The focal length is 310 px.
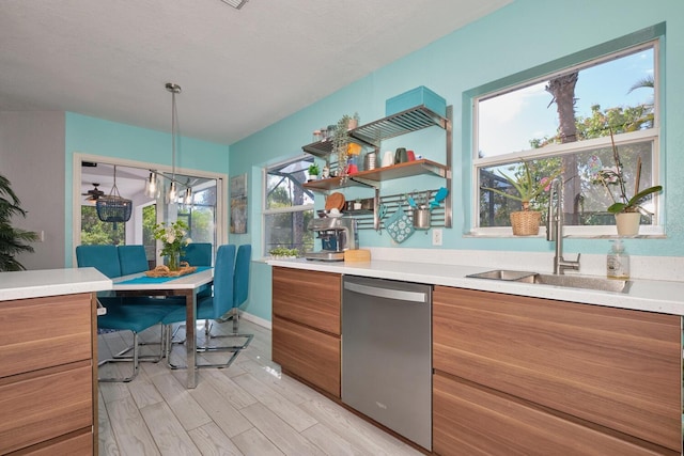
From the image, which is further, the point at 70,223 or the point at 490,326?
the point at 70,223

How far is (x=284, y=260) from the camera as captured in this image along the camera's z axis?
238cm

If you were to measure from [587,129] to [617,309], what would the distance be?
3.69 feet

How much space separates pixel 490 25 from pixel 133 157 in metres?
3.89

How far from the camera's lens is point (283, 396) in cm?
207

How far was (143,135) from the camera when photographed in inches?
151

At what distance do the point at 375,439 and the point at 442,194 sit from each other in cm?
147

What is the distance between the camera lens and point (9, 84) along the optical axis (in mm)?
2709

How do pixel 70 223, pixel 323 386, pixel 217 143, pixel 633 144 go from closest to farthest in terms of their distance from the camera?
pixel 633 144
pixel 323 386
pixel 70 223
pixel 217 143

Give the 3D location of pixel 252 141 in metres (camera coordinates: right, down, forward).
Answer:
(-1.18, -1.14, 4.11)

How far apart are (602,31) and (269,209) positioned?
3.46 m

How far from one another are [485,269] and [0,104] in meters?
4.55

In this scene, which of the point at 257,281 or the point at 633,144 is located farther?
the point at 257,281

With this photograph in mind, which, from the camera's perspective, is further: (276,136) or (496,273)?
(276,136)

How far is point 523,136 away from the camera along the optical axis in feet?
6.23

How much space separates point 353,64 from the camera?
245 centimetres

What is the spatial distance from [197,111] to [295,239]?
5.73 feet

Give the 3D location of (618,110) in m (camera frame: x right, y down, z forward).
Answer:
(1.39, -0.59, 1.57)

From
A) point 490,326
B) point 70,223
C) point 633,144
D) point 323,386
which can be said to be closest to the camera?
point 490,326

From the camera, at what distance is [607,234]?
1529mm

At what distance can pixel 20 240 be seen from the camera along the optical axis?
304cm

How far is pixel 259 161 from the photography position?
3.98 metres

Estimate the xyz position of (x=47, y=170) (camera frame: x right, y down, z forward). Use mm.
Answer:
(-3097, -607, 3279)
